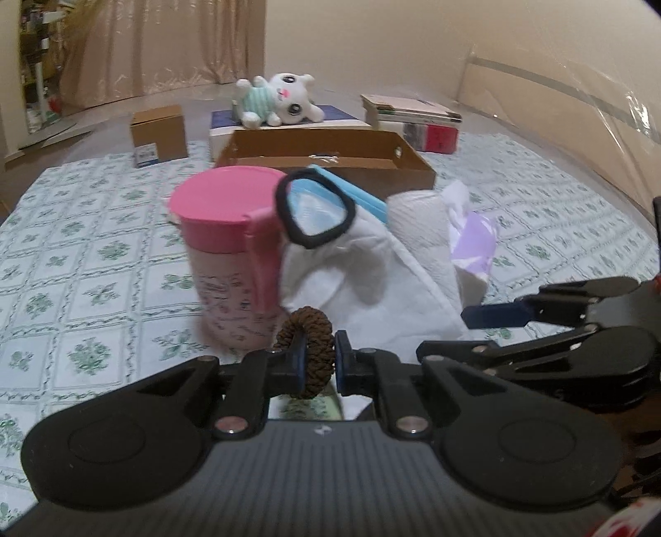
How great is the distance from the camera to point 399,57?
1383 millimetres

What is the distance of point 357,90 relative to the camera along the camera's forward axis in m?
1.447

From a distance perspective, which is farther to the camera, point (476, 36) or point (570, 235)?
point (476, 36)

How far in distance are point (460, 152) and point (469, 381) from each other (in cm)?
81.0

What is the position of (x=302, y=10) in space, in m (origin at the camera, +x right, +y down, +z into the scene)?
(-0.097, -1.180, 1.097)

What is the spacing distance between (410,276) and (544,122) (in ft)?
5.044

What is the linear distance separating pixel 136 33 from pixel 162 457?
2333 mm

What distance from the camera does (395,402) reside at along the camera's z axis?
0.224ft

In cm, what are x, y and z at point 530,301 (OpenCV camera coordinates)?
(14.3, 2.8, 17.7)

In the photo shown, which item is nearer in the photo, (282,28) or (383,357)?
(383,357)

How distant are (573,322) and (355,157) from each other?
547mm

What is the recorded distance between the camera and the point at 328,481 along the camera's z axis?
44 mm

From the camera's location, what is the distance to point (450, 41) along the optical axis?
1379 millimetres

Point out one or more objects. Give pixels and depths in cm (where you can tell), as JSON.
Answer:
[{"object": "small carton", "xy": [159, 134], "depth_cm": 55.4}, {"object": "pink lidded cup", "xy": [231, 248], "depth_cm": 19.4}, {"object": "brown braided hair tie", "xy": [310, 331]}]

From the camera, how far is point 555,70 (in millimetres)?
972

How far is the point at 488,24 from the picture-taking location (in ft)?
4.098

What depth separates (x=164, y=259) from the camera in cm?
34.0

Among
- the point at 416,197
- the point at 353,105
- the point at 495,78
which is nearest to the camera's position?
the point at 416,197
